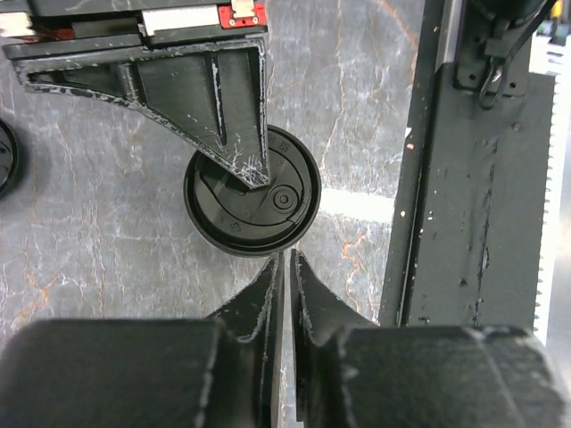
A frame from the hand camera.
Find out if pixel <510, 201> is farther than 460 mm from the camera
Yes or no?
Answer:
No.
Say how far pixel <402, 198> is from pixel <41, 397>. I need it in millimeters. Use a full sentence.
Answer:
Measured point to point, pixel <402, 198> and pixel <41, 397> are 330 mm apart.
What margin of depth does pixel <402, 198> have over pixel <41, 397>? I need it in millimeters. Use a full sentence.
Answer:
The distance from the camera to pixel <402, 198> exceeds that to pixel <41, 397> by 302 mm.
What's the depth to pixel <376, 196>? I need it in millimeters. Use a full sentence.
Answer:
The estimated depth of pixel <376, 196> from the camera is 327 mm.
If I'm looking through this camera, how far away is pixel <409, 186>? I need it in millimeters. Use a full sentence.
Answer:
From the viewpoint of this photo, pixel <409, 186> is 335 mm away.
